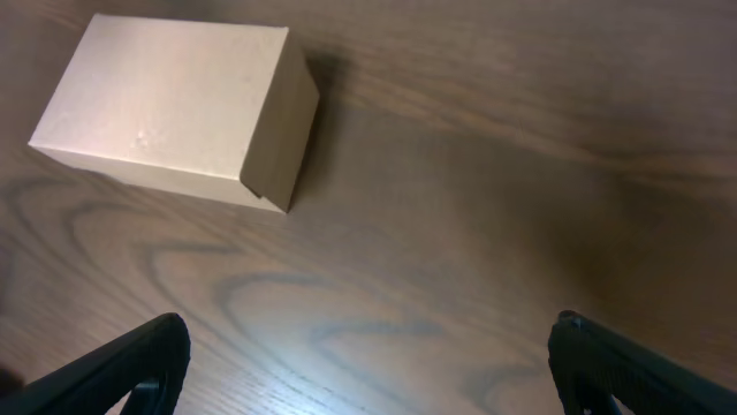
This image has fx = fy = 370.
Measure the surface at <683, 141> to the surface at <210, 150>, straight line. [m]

Approximately 0.396 m.

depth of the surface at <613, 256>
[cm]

Approximately 30.6 cm.

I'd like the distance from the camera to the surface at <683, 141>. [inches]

Approximately 12.8 in.

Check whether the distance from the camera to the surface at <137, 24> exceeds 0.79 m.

No.

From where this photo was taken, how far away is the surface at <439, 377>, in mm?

Approximately 300 mm.

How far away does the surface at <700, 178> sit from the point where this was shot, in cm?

Approximately 31.4 cm.

